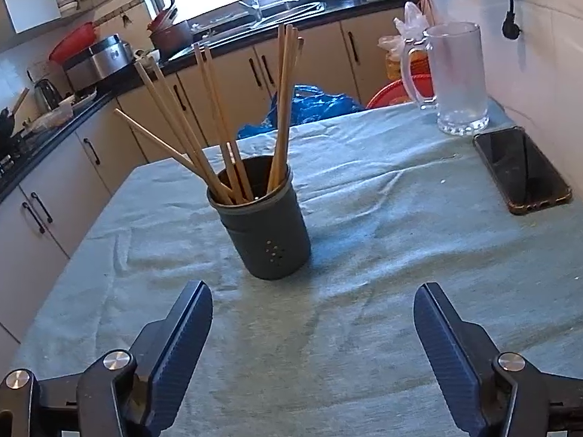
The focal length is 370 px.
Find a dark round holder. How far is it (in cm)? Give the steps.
Position in the image: (266, 229)
Edges: (230, 237), (297, 200)
Size in pixels = √((297 - 230)² + (237 - 200)²) = 77 px
True size ≈ 7.3 cm
Depth = focal length × true size / size in pixels = 370 × 7.3 / 77 = 35.1 cm
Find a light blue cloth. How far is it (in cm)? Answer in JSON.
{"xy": [313, 434], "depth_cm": 22.2}
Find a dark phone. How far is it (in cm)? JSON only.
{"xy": [529, 183], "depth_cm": 36.2}
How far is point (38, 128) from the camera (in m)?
1.286
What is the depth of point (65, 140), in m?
1.185
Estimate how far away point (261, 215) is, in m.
0.318
